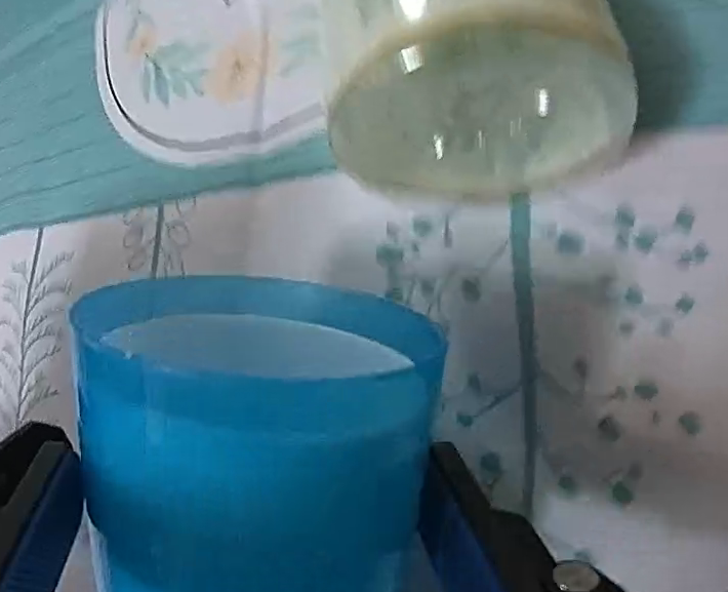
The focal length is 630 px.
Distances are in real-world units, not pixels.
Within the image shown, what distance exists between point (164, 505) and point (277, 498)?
0.061 ft

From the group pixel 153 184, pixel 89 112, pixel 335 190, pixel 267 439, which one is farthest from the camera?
pixel 89 112

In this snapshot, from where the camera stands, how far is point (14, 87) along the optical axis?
0.302 m

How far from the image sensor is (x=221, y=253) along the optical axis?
0.642ft

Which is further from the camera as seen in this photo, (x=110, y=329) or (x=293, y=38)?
(x=293, y=38)

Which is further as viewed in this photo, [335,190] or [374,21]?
[335,190]

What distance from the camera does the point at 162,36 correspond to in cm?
23.9

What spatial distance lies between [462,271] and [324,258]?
0.042 meters

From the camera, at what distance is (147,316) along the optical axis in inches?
4.86

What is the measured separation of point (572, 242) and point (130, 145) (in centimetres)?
17.4

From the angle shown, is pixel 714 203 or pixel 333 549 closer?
pixel 333 549

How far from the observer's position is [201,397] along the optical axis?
0.290ft

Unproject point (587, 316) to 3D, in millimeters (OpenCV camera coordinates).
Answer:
(52, 5, 139)

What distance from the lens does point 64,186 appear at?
9.89 inches

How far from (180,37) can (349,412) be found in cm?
19.7

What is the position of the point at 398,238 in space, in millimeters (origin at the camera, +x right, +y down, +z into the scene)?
(9, -15, 166)

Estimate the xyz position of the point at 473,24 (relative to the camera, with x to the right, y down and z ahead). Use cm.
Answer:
(1.9, -4.4, 9.5)

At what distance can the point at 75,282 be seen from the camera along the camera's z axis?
0.234m

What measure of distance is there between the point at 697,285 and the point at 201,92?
177 mm

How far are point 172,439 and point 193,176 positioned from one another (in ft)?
0.458

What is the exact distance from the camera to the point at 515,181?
14.5cm

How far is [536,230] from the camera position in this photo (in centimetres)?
14.8

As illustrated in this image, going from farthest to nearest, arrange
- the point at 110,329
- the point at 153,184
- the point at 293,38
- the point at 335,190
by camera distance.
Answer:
the point at 153,184 → the point at 293,38 → the point at 335,190 → the point at 110,329
